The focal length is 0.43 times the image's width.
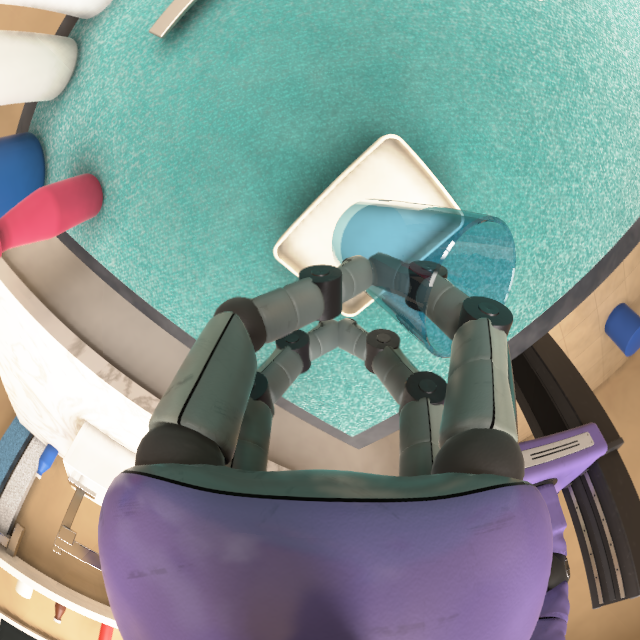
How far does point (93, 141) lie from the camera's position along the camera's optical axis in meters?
0.175

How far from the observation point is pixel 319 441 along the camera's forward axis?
2.398 ft

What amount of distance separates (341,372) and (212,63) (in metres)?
0.348

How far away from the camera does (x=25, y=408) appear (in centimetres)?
57.7

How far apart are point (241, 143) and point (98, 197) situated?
165 mm

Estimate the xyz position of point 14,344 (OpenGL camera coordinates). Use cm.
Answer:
(-72.7, -5.8, -36.7)

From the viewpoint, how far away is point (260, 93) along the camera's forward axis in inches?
6.54

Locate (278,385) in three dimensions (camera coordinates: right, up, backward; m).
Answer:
(-0.017, -0.027, -0.110)

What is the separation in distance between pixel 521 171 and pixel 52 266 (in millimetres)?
825

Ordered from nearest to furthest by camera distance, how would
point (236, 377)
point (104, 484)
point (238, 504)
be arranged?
point (238, 504)
point (236, 377)
point (104, 484)

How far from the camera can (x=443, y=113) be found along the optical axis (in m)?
0.166

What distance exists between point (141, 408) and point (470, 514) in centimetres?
53.3

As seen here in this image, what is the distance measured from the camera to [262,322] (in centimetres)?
8.3

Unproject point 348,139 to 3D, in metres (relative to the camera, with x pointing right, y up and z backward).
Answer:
(0.023, 0.143, -0.187)

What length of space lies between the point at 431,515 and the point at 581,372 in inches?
100.49

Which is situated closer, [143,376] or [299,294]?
[299,294]

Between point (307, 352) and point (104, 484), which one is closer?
point (307, 352)

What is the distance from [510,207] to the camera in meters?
0.203

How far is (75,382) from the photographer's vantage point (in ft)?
1.313

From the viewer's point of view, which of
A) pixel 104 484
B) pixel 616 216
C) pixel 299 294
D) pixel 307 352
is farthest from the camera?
pixel 104 484

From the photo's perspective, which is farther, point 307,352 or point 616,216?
point 616,216

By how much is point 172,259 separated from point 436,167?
26.4 centimetres

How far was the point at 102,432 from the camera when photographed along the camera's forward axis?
50.9 cm
